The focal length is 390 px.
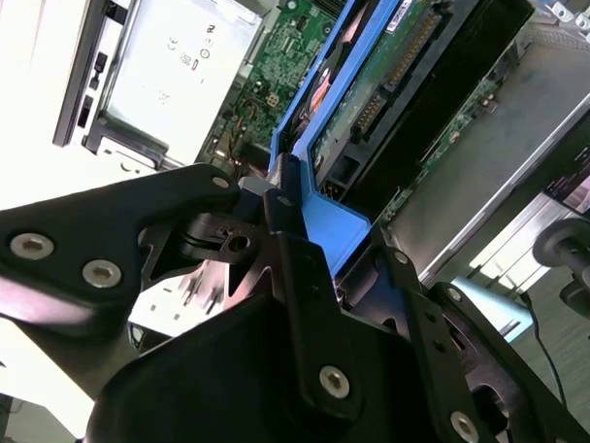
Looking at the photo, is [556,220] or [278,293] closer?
[278,293]

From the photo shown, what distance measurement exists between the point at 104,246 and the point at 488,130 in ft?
1.40

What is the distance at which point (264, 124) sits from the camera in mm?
441

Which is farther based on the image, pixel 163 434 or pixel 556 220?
pixel 556 220

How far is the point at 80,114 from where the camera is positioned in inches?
11.15

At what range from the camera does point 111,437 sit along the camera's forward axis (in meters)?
0.05

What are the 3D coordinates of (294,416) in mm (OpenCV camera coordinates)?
(0, 32, 63)

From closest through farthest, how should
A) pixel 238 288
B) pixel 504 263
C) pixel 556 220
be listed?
pixel 238 288, pixel 556 220, pixel 504 263

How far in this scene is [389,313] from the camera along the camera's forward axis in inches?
4.17

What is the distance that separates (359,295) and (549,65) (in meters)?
0.37

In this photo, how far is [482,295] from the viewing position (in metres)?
0.56

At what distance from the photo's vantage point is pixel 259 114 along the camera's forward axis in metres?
0.43

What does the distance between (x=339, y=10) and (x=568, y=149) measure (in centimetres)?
24.3

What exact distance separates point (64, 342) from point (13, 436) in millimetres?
2630

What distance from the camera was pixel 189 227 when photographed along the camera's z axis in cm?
10.4

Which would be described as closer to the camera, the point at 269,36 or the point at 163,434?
the point at 163,434

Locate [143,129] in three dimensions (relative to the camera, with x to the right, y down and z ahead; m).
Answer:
(-0.119, -0.072, 0.300)

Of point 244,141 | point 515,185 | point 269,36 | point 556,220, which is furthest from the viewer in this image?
point 556,220

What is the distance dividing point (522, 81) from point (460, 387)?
0.41m

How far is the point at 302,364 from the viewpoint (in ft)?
0.22

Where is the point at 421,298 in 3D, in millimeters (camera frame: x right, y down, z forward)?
(34, 21, 102)

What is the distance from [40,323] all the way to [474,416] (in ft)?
0.27

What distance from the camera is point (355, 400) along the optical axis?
0.07 metres
